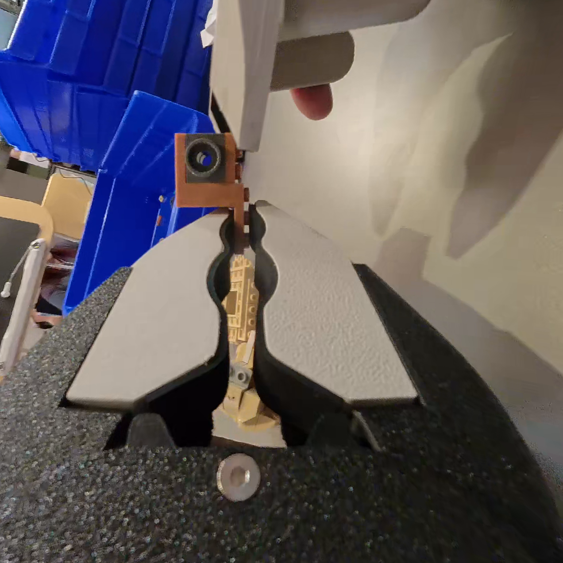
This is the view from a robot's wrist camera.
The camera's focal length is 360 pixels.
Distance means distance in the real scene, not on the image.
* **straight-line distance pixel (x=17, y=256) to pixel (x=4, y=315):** 9.6 cm
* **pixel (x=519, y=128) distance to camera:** 12.6 cm
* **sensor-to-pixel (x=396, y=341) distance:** 8.0 cm
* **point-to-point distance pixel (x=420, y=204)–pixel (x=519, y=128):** 4.1 cm
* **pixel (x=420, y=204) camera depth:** 15.4 cm
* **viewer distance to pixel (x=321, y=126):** 22.1 cm
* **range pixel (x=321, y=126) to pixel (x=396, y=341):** 18.1 cm
